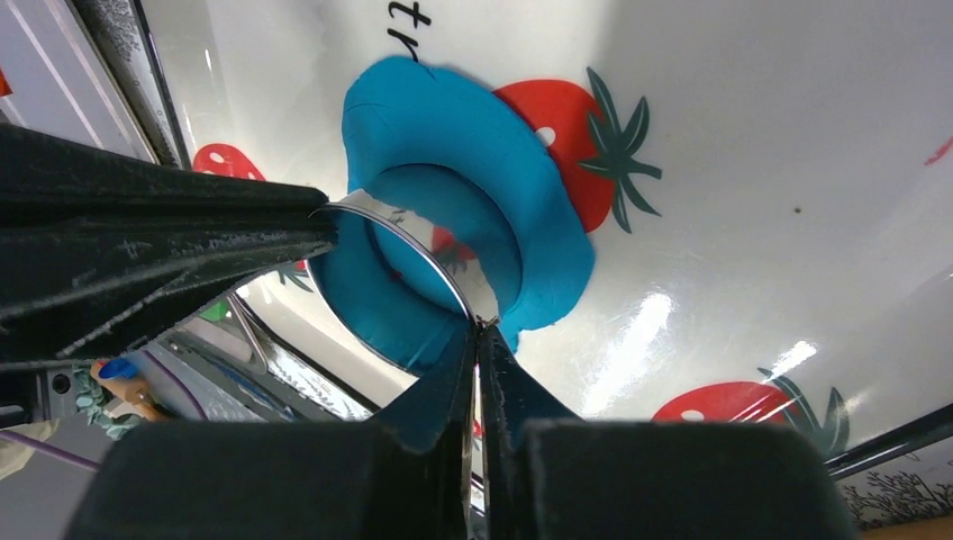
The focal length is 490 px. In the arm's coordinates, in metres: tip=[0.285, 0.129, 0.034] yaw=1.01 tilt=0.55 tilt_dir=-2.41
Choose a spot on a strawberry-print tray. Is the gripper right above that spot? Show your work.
Strawberry-print tray: pixel (743, 123)
Going straight down, the gripper lands at: (509, 295)
Offset right in the picture ~ 0.050 m
Offset up in the picture ~ 0.068 m
Picture right, in the arm's axes = (cos(yaw), sin(yaw)) = (cos(1.01), sin(1.01)) = (0.532, 0.847)
Picture up, in the arm's axes = (-sin(yaw), cos(yaw)) = (-0.847, 0.532)
Move = offset right * picture right + offset up * picture up = 0.050 * (0.532, 0.847) + 0.068 * (-0.847, 0.532) = (-0.031, 0.079) m
Target = tip + move = (0.285, 0.129) + (-0.031, 0.079) = (0.254, 0.208) m
Length of the move = sqrt((-0.031)**2 + 0.079**2) = 0.085 m
Lined up (within 0.02 m)? 0.085 >= 0.02, so no
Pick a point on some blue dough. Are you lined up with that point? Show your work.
Blue dough: pixel (425, 118)
Going straight down, the gripper lands at: (509, 295)
Offset right in the picture ~ -0.035 m
Offset up in the picture ~ 0.050 m
Picture right, in the arm's axes = (cos(yaw), sin(yaw)) = (cos(1.01), sin(1.01)) = (0.532, 0.847)
Picture up, in the arm's axes = (-sin(yaw), cos(yaw)) = (-0.847, 0.532)
Move = offset right * picture right + offset up * picture up = -0.035 * (0.532, 0.847) + 0.050 * (-0.847, 0.532) = (-0.061, -0.003) m
Target = tip + move = (0.285, 0.129) + (-0.061, -0.003) = (0.224, 0.126) m
Length of the move = sqrt((-0.061)**2 + (-0.003)**2) = 0.061 m
Lined up (within 0.02 m)? 0.061 >= 0.02, so no
